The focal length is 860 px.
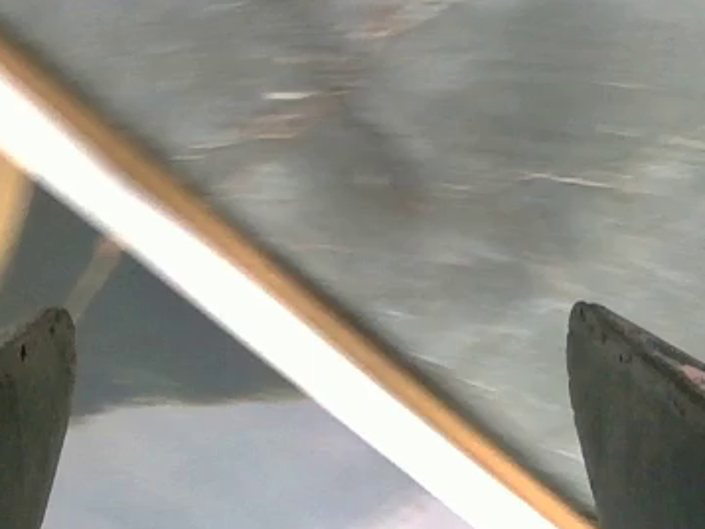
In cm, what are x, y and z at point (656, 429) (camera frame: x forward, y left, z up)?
(11.0, -3.8, -2.1)

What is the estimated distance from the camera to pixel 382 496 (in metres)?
0.196

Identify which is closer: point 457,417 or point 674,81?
point 674,81

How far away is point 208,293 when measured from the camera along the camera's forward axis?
174 millimetres

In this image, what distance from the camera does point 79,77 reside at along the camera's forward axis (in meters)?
0.156

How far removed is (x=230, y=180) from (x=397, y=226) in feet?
0.108

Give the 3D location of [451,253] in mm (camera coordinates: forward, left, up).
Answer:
(161, -18, 2)

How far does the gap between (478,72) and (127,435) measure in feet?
0.390

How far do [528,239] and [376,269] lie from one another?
0.097 feet

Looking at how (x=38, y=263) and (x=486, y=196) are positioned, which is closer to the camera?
(x=486, y=196)

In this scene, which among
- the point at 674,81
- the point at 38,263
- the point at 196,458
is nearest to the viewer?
the point at 674,81

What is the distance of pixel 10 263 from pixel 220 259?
4.9 centimetres

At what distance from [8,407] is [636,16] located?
0.110 m

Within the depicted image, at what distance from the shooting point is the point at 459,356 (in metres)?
0.174

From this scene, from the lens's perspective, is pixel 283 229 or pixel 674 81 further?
pixel 283 229

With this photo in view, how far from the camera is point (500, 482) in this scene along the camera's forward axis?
187 mm

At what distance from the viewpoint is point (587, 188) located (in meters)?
0.149

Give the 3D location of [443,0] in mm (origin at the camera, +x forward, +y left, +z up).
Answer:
(137, -15, 43)

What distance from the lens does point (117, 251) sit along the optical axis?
17.4 cm

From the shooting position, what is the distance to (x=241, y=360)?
182 millimetres

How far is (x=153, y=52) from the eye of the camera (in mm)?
151

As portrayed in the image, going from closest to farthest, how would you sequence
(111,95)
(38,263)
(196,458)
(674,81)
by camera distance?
(674,81) → (111,95) → (38,263) → (196,458)

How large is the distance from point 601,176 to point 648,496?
0.057 metres
